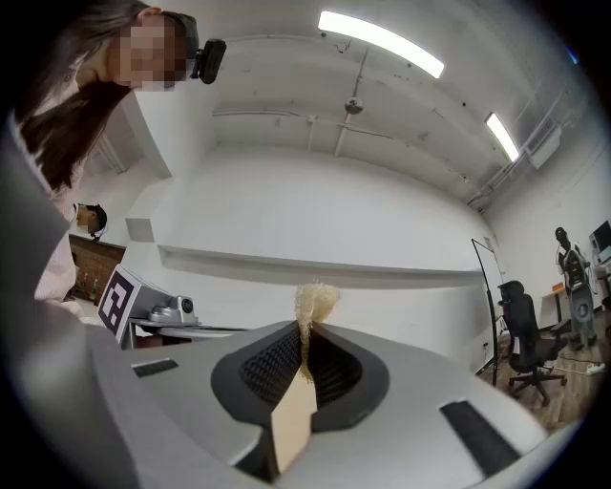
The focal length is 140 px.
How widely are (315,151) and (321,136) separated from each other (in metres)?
0.221

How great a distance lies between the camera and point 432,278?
128.8 cm

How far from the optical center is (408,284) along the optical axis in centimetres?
121.0

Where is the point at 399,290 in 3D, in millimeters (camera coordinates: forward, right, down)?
(1166, 842, 411)

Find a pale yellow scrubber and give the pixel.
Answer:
(315, 300)

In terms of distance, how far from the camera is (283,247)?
3.372 ft

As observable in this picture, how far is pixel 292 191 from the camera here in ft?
4.297

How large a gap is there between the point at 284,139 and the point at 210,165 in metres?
0.957

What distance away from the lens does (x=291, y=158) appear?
1.579 metres

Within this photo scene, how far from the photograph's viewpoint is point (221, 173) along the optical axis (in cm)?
131.2

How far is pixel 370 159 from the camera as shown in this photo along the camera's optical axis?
1.788 m

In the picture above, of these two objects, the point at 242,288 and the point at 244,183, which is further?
the point at 244,183

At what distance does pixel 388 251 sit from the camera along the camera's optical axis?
1.159 metres

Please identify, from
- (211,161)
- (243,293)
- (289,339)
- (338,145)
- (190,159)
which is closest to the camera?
(289,339)

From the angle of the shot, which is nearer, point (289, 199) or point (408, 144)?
point (289, 199)

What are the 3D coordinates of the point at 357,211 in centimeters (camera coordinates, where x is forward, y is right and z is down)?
(131.9, 47.6, -33.0)

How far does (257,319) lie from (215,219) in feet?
2.773

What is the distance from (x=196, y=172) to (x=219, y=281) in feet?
4.183
